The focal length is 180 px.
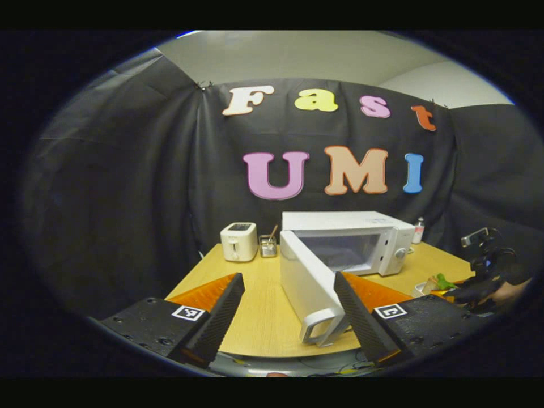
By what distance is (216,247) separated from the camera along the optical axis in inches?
34.86

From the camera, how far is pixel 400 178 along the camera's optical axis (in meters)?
0.783

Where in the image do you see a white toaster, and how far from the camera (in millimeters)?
[238,241], 679 millimeters

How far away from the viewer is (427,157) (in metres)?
0.731

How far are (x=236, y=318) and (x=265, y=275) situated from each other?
254 millimetres

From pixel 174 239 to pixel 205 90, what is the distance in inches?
35.99

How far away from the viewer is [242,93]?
758 mm

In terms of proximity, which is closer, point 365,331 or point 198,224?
point 365,331

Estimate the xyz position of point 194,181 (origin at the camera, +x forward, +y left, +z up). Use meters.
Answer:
(0.857, 0.401, 0.134)

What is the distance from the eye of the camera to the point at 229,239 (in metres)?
0.668

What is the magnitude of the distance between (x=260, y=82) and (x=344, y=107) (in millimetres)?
458

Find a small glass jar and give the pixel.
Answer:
[268, 245]

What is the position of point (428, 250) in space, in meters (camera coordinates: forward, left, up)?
(0.636, -0.794, -0.266)

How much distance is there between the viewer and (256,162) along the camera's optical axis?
2.752 ft

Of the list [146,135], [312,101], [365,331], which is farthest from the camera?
[312,101]

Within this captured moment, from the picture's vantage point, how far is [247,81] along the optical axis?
740 mm

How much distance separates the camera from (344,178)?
32.26 inches

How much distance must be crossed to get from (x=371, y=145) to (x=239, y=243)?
0.813m

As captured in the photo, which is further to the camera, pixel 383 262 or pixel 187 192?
pixel 187 192
